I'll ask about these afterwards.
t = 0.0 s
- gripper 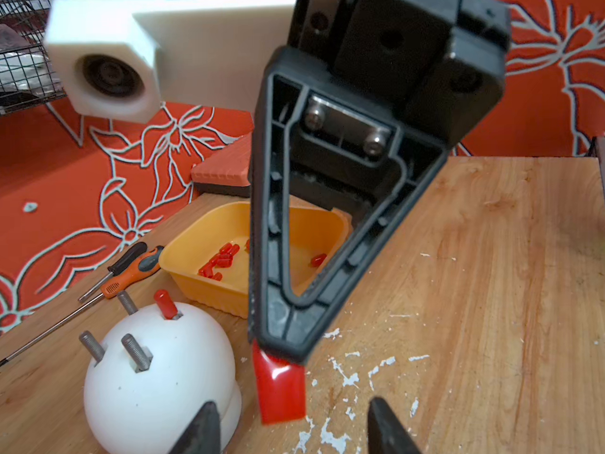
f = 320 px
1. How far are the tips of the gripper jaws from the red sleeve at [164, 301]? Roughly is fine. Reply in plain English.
Distance from the fingertips to the red sleeve at [164, 301]: 18 centimeters.
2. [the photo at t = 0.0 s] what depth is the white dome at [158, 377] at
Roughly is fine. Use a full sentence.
The range from the camera to the white dome at [158, 377] is 22 centimeters.
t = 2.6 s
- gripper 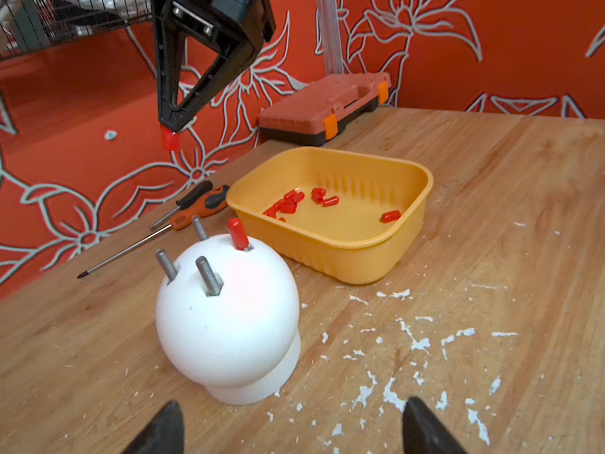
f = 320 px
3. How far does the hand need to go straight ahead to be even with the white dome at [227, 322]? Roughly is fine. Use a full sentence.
The axial distance from the jaws to the white dome at [227, 322] is 11 centimeters.
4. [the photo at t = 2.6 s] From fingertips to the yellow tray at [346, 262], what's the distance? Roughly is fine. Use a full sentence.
The gap from the gripper tips to the yellow tray at [346, 262] is around 24 centimeters.
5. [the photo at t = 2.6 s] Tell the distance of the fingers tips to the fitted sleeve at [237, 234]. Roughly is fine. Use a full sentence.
Measured at the fingertips, my distance to the fitted sleeve at [237, 234] is 16 centimeters.
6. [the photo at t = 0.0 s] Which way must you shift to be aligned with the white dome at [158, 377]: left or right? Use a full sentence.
With the gripper as reference, the white dome at [158, 377] sits to the left.
